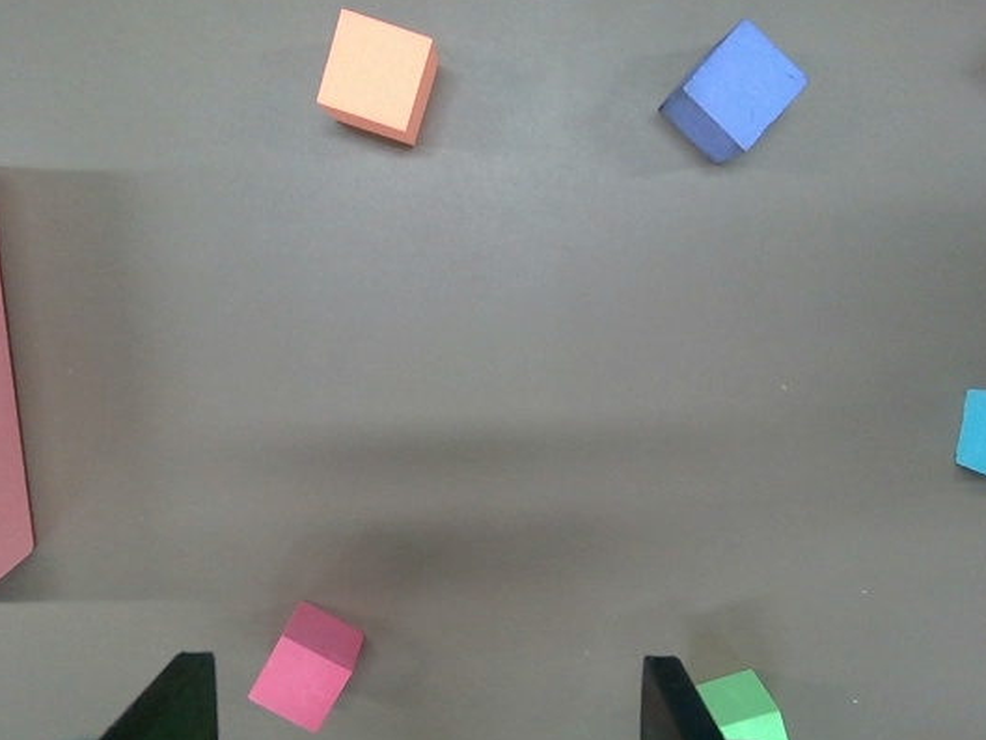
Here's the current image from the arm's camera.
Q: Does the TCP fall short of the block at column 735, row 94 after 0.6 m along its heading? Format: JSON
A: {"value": false}
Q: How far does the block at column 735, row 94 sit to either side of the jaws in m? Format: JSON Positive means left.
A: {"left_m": -0.175}
